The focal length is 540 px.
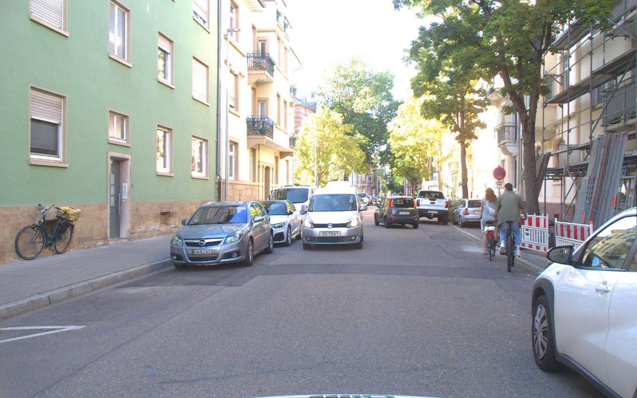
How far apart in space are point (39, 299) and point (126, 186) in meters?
8.25

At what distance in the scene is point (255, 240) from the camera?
12.4 meters

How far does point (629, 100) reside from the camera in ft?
48.6

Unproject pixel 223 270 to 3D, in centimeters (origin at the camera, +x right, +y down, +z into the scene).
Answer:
(-213, 152, 1139)

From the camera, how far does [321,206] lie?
58.7 feet

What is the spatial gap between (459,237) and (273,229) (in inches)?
348

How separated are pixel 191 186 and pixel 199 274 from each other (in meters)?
10.5

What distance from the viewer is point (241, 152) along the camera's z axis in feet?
91.2

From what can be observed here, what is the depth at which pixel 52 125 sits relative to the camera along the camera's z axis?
46.2ft

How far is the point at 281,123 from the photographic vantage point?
33.0m

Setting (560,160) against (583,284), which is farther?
(560,160)

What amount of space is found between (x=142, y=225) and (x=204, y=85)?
7.84 meters

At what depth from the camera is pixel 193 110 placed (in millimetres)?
20986

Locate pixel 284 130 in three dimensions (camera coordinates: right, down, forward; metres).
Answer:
(-2.47, -3.93, 33.79)

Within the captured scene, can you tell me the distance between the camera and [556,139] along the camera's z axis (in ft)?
77.9

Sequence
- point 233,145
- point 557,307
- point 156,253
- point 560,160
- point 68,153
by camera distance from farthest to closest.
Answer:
point 233,145 → point 560,160 → point 156,253 → point 68,153 → point 557,307

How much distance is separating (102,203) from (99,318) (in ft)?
26.3

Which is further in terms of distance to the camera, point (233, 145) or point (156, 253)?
point (233, 145)

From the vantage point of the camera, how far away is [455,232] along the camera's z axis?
23.9m

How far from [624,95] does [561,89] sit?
8333 mm

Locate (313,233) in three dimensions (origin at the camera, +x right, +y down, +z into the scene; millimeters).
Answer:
(-302, 1032, 15461)

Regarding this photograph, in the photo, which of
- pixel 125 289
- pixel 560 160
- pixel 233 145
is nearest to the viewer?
pixel 125 289

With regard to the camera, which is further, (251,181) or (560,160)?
(251,181)
